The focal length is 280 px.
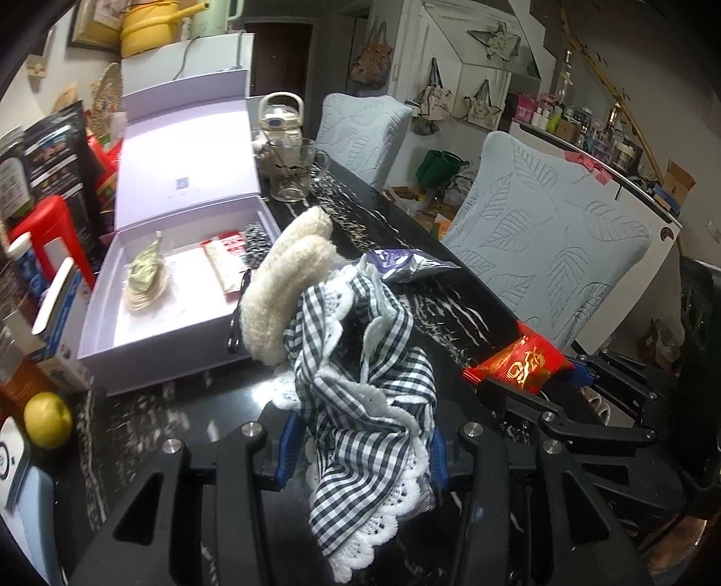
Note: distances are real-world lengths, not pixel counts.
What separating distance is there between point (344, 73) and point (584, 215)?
10.388 ft

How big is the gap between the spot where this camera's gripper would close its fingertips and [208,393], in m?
0.156

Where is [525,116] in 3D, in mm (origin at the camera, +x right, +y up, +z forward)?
(1017, 1145, 1165)

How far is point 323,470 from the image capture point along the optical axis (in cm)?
8.3

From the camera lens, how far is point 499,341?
0.960 feet

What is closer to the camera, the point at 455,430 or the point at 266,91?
the point at 455,430

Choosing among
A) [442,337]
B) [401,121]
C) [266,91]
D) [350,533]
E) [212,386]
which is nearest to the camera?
[350,533]

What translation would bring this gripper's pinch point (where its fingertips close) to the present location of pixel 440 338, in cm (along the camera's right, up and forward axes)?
(8.7, -0.2, 15.5)

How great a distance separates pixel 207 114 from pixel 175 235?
0.218m

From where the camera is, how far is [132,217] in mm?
273

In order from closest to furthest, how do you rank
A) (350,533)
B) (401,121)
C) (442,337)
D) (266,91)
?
(350,533), (442,337), (401,121), (266,91)

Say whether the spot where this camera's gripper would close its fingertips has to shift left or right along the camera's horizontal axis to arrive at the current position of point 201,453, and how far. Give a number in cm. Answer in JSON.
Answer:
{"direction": "left", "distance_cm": 4.9}

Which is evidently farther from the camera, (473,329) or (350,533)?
(473,329)

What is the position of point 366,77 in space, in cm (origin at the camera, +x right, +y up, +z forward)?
(5.6, 185.3, 169.1)

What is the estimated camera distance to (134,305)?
0.784ft

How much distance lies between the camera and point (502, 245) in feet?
1.786

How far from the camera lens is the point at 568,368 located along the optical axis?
0.455ft

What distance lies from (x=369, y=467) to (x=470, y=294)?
1.034 ft

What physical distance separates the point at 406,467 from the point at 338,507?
25mm

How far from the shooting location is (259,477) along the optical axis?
63 mm

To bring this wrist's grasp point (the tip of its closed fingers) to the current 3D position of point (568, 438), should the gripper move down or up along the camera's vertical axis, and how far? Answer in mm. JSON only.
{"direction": "down", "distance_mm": 26}

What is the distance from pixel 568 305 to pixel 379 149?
541 millimetres

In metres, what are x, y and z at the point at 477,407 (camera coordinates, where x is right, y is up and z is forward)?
(0.111, -0.096, 0.229)

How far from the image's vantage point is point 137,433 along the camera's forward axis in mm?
160

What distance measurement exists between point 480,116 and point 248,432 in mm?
2724

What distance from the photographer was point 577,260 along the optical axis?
0.418 meters

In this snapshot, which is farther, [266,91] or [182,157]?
[266,91]
